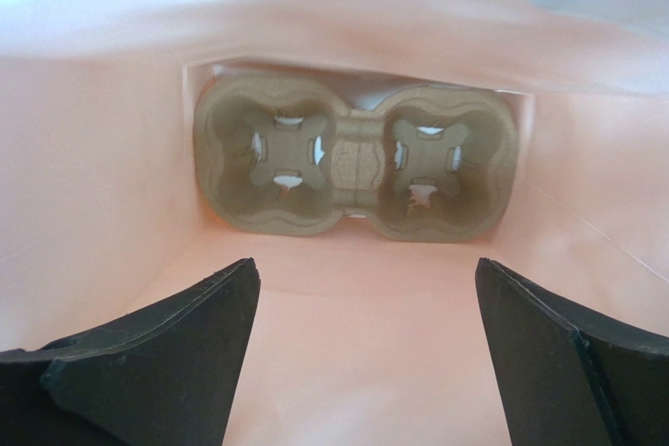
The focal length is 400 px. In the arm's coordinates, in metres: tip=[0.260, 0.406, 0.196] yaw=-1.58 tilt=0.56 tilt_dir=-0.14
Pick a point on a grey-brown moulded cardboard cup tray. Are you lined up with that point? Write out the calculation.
Grey-brown moulded cardboard cup tray: pixel (354, 167)
Going straight down, the gripper lands at: (353, 184)
Gap right in the image ~ 0.001 m
Gap up in the image ~ 0.012 m
Image right, in the arm's axes = (cos(yaw), sin(yaw)) = (cos(-1.58), sin(-1.58)) = (-0.009, -1.000)
Image up, in the arm's axes = (-sin(yaw), cos(yaw)) = (1.000, -0.009)
Move = gap right * image right + gap up * image up = 0.001 * (-0.009, -1.000) + 0.012 * (1.000, -0.009) = (0.012, -0.001) m
New position = tip + move = (0.260, 0.406) + (0.012, -0.001) = (0.272, 0.405) m
Length of the move = sqrt(0.012**2 + (-0.001)**2) = 0.012 m
Lined up (within 0.02 m)? 0.012 < 0.02, so yes
